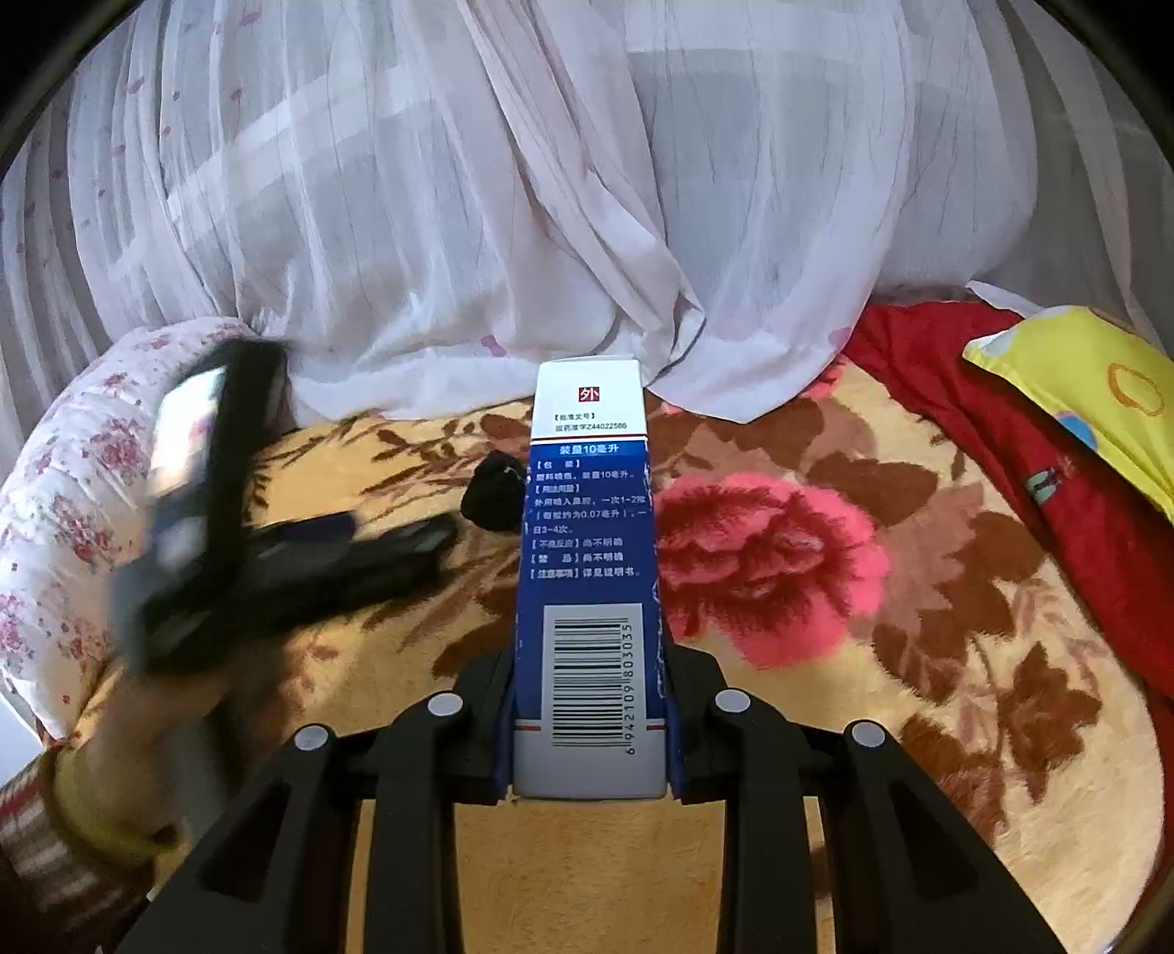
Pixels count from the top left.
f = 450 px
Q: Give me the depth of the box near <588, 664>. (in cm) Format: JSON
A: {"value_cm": 8.6}
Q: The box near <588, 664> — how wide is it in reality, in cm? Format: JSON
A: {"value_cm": 2.9}
